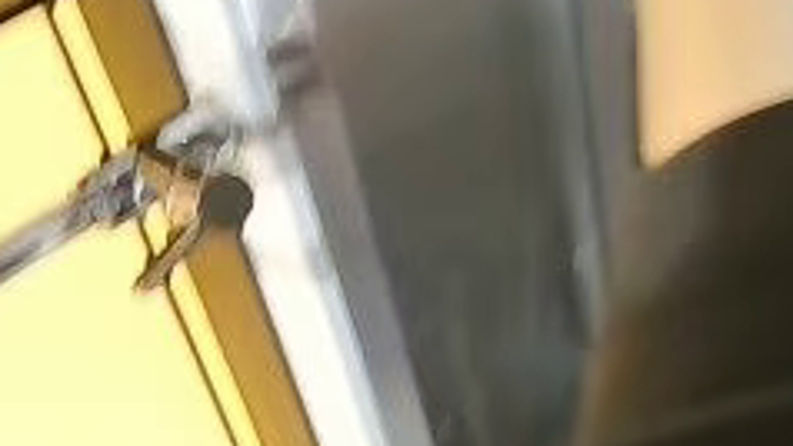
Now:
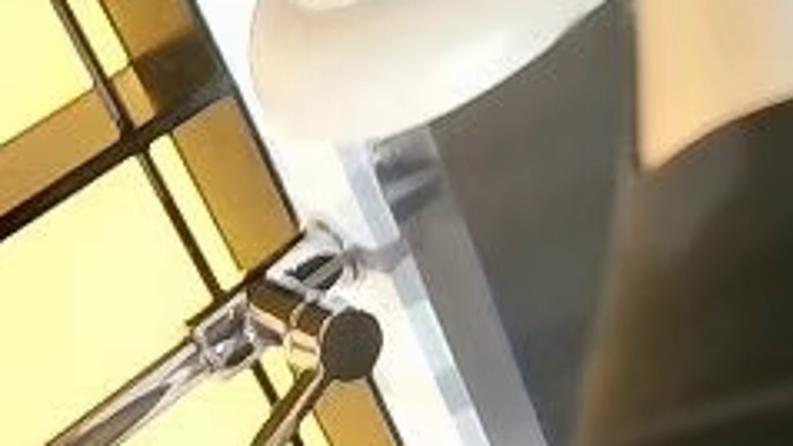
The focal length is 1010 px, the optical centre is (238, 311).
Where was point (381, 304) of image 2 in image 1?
[258, 174]
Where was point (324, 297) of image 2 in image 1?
[206, 164]
